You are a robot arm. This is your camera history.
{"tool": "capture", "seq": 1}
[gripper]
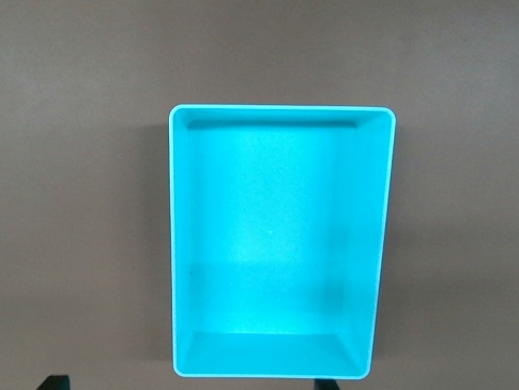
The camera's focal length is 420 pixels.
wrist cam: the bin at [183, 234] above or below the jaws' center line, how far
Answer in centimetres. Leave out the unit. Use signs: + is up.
+2.0
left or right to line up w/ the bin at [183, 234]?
left
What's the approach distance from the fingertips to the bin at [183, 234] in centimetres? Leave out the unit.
35.6
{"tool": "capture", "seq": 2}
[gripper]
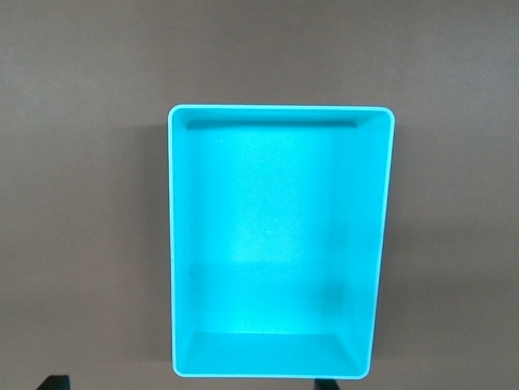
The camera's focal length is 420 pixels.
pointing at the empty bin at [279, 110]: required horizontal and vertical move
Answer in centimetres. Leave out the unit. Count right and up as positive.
+7.3, +16.0
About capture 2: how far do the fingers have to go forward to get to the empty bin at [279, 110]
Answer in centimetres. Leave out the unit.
29.2
